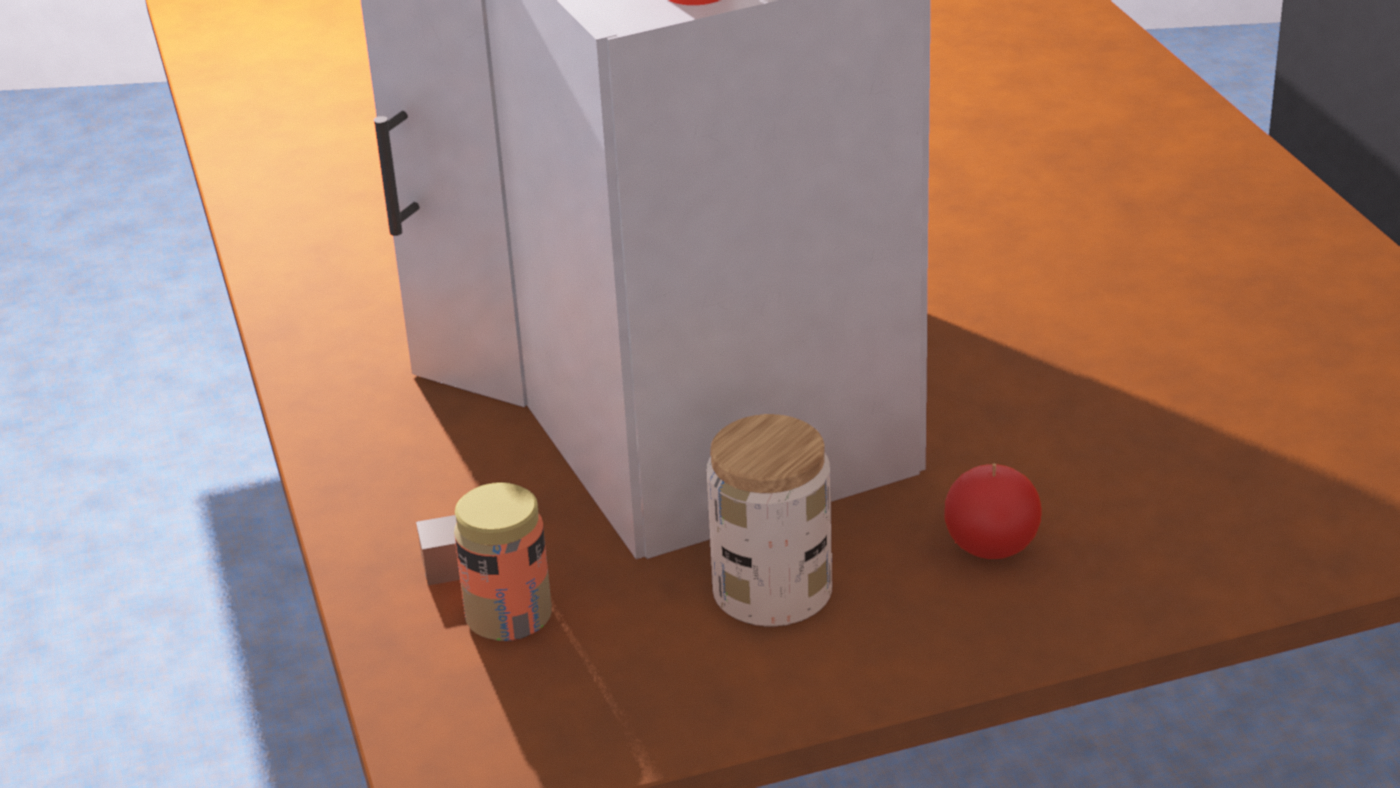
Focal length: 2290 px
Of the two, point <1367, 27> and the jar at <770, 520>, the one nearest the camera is the jar at <770, 520>.
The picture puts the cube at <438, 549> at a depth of 6 feet.
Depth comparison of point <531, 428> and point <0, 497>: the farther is point <0, 497>.
